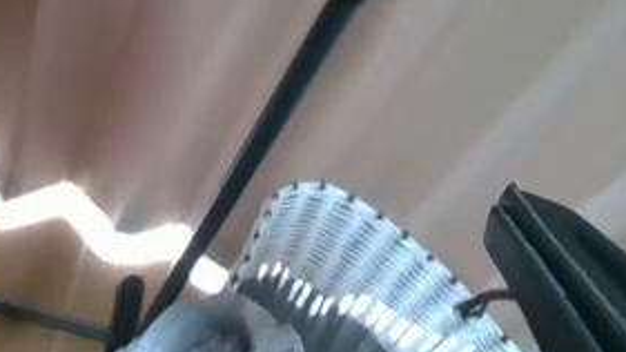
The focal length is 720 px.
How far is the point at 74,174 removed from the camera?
3.634 ft

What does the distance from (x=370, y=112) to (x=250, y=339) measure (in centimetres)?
55.3

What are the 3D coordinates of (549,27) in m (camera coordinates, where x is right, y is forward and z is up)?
(0.270, 0.934, 0.170)

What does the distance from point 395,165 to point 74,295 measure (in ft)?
1.68

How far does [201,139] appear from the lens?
1034 millimetres

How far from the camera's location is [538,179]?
3.695ft

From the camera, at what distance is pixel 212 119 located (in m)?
1.00

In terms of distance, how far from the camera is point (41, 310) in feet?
3.26

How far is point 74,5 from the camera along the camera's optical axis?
0.85m

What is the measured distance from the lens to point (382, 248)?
81.8 cm

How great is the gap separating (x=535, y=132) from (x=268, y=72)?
38.6cm

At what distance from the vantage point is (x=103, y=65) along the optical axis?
0.93 meters

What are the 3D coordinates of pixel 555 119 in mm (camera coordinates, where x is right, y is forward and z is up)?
(317, 1055, 71)

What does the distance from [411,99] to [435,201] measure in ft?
0.71

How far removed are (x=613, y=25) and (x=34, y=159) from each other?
0.79 metres

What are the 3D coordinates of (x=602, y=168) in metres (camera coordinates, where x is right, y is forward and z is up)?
(0.407, 1.136, 0.006)

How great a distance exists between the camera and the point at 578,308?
134mm

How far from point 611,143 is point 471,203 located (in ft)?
0.66
